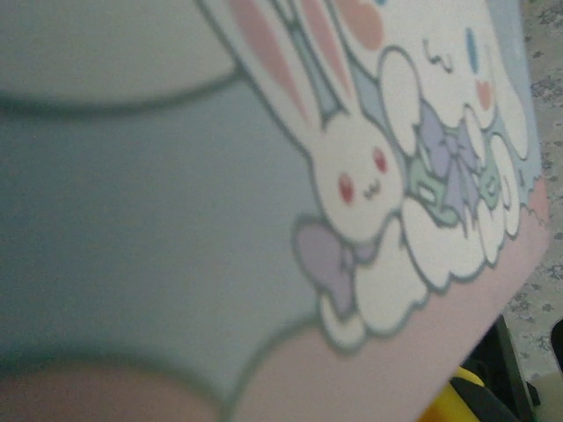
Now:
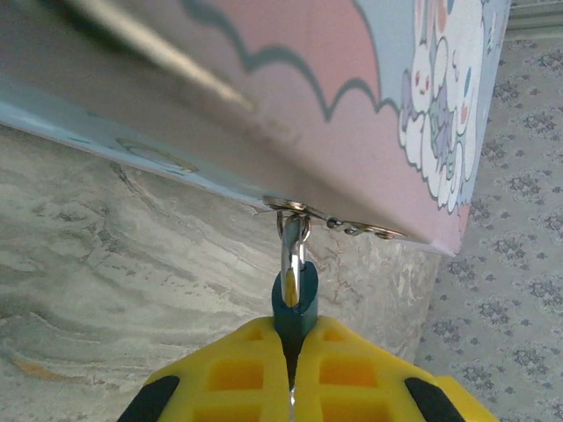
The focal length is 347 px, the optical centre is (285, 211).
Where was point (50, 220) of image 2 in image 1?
out of view
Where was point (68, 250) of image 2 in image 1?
out of view
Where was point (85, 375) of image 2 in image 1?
out of view
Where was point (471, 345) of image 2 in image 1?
[544, 312]
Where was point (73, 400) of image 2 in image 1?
out of view
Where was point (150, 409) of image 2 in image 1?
on the gripper
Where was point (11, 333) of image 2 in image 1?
out of view
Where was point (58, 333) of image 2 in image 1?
out of view
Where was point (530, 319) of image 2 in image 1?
out of view
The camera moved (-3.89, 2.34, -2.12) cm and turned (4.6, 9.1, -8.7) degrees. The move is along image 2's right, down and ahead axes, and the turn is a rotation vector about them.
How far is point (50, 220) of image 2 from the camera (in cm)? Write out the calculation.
Same point in image 1: out of view, so can't triangulate
Estimated depth ≈ 8.8 cm
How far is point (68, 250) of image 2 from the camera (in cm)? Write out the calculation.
Same point in image 1: out of view, so can't triangulate
Estimated depth ≈ 9.4 cm
